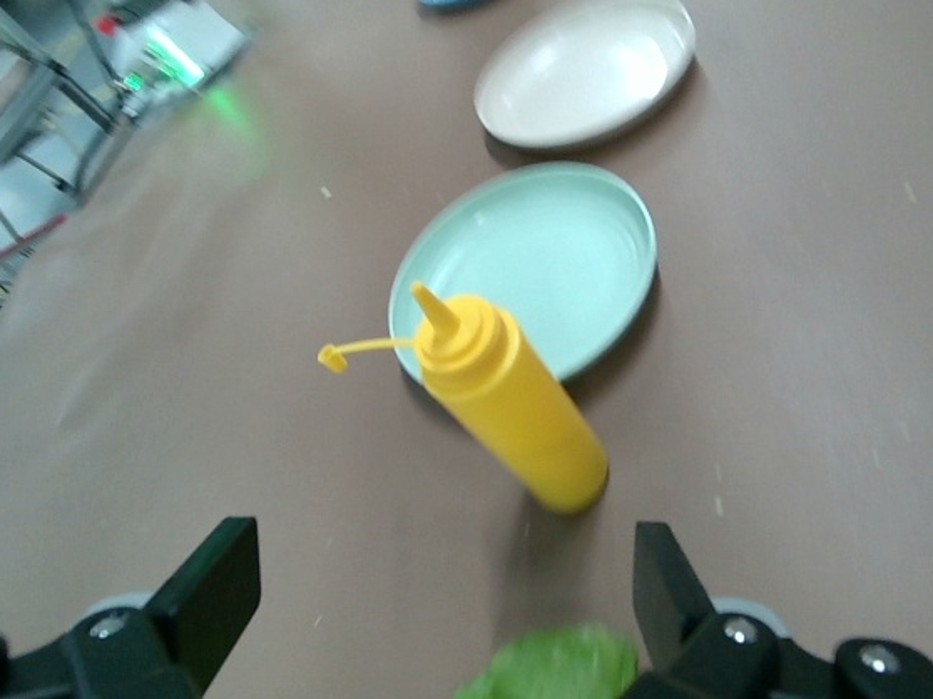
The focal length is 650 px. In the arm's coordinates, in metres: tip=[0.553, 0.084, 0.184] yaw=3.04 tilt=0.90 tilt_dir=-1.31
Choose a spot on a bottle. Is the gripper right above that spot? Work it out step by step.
Bottle: at (482, 368)
Going straight down, the gripper lands at: (643, 670)
Offset right in the picture ~ -0.012 m
Offset up in the picture ~ 0.083 m
Picture right, in the arm's axes = (cos(yaw), sin(yaw)) = (cos(3.04), sin(3.04)) = (-0.995, 0.101)
Picture up, in the arm's axes = (-sin(yaw), cos(yaw)) = (-0.101, -0.995)
Move = offset right * picture right + offset up * picture up = -0.012 * (-0.995, 0.101) + 0.083 * (-0.101, -0.995) = (0.004, -0.084) m
Goal = tip + move = (0.553, 0.084) + (0.004, -0.084) = (0.557, 0.000) m
Distance to move = sqrt(0.004**2 + (-0.084)**2) = 0.084 m
Lined up (within 0.02 m)? 0.084 >= 0.02, so no
